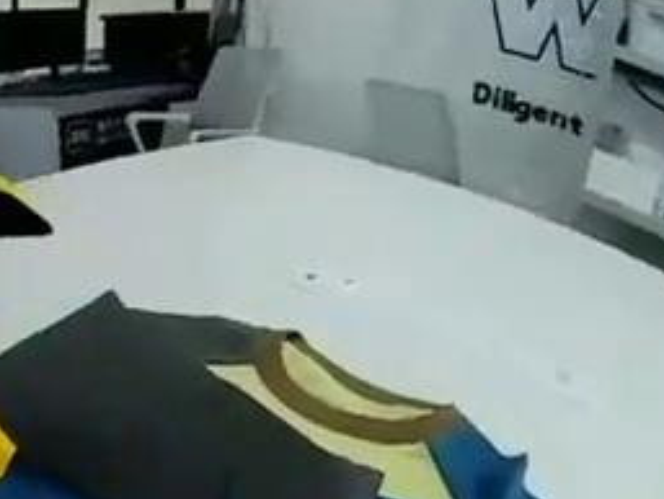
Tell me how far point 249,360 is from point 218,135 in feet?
5.653

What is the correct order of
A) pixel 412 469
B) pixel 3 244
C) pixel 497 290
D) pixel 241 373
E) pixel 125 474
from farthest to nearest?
pixel 497 290 > pixel 3 244 > pixel 241 373 > pixel 412 469 > pixel 125 474

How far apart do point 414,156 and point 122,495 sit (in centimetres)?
191.5

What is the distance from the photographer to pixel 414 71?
8.371 feet

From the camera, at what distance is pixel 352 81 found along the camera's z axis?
2.607 meters

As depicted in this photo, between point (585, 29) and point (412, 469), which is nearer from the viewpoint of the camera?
point (412, 469)

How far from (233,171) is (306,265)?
372mm

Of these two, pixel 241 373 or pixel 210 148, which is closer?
pixel 241 373

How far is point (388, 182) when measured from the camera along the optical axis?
0.920 meters

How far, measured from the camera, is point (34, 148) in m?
1.999

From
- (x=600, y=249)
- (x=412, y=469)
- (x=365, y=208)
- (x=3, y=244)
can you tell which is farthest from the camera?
(x=600, y=249)

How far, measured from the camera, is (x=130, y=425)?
253mm

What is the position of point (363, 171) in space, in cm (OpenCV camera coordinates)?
(5.7, -14.0, 97.1)

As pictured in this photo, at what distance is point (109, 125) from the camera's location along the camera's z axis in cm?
216.7

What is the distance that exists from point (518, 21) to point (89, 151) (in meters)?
1.991

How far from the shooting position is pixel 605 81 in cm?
168.0

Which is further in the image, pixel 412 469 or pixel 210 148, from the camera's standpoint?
pixel 210 148

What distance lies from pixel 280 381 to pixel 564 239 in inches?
26.59

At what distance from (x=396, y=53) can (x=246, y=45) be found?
696 mm

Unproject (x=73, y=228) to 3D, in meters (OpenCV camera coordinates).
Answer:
(-0.265, -0.032, 0.527)

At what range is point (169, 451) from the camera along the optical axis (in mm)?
241

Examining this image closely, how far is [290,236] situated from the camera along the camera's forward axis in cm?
57.4

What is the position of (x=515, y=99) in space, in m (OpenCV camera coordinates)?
(0.869, -0.746, 2.432)
